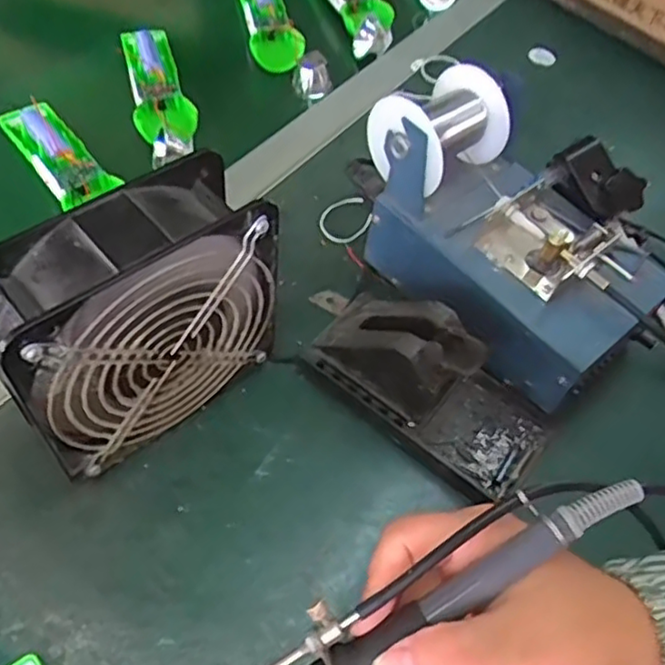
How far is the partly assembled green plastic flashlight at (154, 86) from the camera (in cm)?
58.5
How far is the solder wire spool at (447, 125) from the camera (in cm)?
42.4
